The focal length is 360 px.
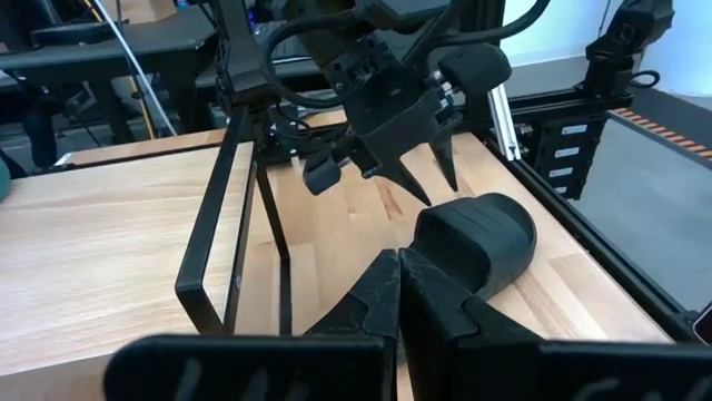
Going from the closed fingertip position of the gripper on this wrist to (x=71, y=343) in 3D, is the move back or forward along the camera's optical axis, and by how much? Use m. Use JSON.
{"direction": "forward", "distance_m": 0.050}

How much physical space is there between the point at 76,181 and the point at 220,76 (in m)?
0.265

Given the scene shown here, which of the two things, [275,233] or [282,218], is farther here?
[282,218]

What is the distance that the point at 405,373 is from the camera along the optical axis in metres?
0.286

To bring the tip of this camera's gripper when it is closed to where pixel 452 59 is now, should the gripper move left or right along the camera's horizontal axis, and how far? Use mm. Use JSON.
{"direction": "right", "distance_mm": 65}

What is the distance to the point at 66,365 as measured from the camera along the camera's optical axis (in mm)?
154

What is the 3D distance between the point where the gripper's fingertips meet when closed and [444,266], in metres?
0.245

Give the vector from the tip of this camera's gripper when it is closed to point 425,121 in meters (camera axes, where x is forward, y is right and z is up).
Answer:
(0.146, 0.037, 0.077)

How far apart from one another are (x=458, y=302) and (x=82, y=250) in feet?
0.759

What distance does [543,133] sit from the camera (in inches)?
24.43

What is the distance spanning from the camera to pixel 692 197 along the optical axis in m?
1.658

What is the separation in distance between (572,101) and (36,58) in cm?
108.7

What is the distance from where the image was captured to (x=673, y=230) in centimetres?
149.4

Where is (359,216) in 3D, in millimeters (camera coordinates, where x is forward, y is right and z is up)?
(453, 1, -16)

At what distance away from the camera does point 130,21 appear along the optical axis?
0.933 meters

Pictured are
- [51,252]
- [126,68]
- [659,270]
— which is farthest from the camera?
[659,270]

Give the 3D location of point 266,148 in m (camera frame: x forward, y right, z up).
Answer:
(0.573, -0.148, 0.088)

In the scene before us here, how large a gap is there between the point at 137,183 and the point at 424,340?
0.895ft

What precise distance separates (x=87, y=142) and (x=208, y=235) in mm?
2943

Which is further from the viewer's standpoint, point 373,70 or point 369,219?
point 369,219

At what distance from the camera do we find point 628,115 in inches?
94.29

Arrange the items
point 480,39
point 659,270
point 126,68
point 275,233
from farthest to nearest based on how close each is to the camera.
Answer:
point 659,270 > point 126,68 > point 275,233 > point 480,39

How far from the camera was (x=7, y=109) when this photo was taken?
6.417 feet

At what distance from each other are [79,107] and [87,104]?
0.164ft

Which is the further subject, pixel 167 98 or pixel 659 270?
pixel 659 270

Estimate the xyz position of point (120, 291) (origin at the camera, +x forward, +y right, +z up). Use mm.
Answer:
(183, -122, -45)

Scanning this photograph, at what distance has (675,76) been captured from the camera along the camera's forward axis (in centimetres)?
254.3
